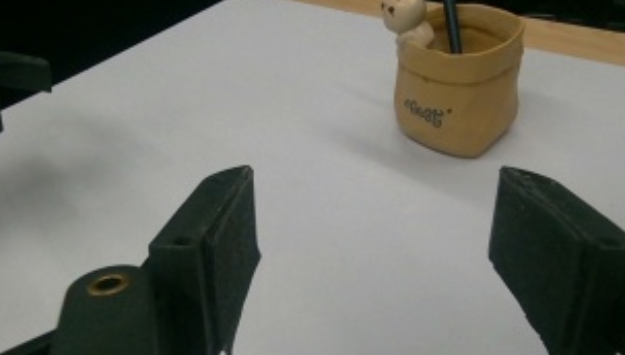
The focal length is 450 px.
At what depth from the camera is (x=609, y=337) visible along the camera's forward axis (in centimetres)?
7.1

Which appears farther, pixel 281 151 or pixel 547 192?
pixel 281 151

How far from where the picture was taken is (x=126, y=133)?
0.423 m

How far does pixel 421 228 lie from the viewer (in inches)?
10.44

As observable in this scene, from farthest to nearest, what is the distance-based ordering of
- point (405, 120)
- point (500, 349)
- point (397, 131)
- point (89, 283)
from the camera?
point (397, 131), point (405, 120), point (500, 349), point (89, 283)

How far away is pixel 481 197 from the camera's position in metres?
0.273

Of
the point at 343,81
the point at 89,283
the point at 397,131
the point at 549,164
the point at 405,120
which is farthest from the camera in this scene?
the point at 343,81

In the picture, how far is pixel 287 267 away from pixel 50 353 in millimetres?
212

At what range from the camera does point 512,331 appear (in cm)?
20.5

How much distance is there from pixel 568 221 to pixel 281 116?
329 millimetres

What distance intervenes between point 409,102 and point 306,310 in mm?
153

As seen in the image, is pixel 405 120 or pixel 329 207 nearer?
pixel 329 207

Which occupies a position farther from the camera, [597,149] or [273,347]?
[597,149]

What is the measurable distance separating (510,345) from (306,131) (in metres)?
0.225

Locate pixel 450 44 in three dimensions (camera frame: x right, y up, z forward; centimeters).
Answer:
(9.2, 8.9, 29.5)

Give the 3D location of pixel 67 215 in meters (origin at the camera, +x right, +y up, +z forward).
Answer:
(-0.184, -0.029, 0.347)

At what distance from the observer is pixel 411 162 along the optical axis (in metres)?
0.312

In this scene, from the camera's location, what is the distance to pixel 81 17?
2.395 feet

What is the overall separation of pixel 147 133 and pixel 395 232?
25.8 cm

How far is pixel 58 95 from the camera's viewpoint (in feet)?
1.678

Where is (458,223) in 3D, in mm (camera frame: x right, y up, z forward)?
(87, -28, 261)

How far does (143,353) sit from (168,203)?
29.1cm

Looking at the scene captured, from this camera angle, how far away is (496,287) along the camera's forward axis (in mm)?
224
